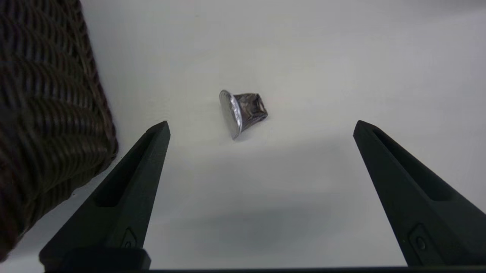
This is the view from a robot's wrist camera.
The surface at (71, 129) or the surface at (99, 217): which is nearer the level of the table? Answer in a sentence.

The surface at (71, 129) is lower.

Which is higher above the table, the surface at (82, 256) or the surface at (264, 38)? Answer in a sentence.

It's the surface at (82, 256).

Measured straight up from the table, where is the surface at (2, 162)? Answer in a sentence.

Its height is 10.4 cm.

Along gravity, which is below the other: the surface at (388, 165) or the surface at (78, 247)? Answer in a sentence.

The surface at (388, 165) is lower.

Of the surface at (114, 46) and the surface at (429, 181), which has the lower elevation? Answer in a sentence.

It's the surface at (114, 46).

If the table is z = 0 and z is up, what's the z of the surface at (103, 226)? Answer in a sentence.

It's 12.9 cm up.

